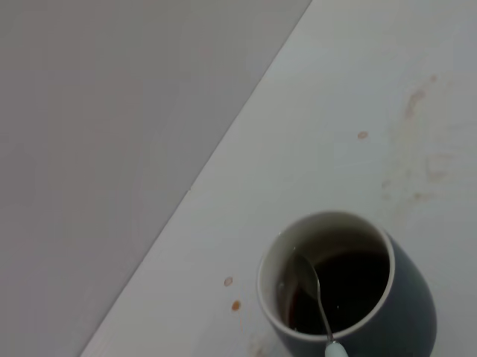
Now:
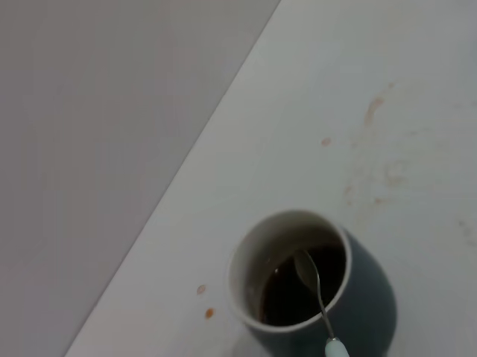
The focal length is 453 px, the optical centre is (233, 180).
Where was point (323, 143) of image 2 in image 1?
[359, 137]
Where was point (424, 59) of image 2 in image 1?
[469, 53]
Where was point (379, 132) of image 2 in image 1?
[420, 126]
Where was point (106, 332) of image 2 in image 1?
[130, 321]
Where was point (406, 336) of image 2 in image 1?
[446, 338]
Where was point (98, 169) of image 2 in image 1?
[127, 156]
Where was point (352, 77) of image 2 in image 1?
[391, 71]
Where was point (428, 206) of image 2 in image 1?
[472, 203]
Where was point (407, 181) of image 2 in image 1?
[449, 178]
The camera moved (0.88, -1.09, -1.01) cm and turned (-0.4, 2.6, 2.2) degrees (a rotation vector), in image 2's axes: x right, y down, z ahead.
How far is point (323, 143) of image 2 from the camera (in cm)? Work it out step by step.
In image 1: (359, 137)
Lens distortion: small
Corrected for the turn = (359, 137) rotated by (0.4, -2.6, -2.2) degrees = (335, 130)
Parallax in y = 130 − 143 = -13 px
Pixels from centre = 130 − 180 = -50 px
Depth = (focal length × move down − pixels from centre × move ahead) / parallax = (453 × (-1.09) − (-50) × (-1.01)) / (-13) = (-493.77 − 50.5) / (-13) = -544.27 / (-13) = 41.9 cm
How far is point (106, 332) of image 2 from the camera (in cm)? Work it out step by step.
In image 1: (130, 321)
Lens distortion: small
Corrected for the turn = (130, 321) rotated by (0.4, -2.6, -2.2) degrees = (114, 323)
Parallax in y = 323 − 332 = -9 px, too small to triangulate
Depth ≈ 42.4 cm
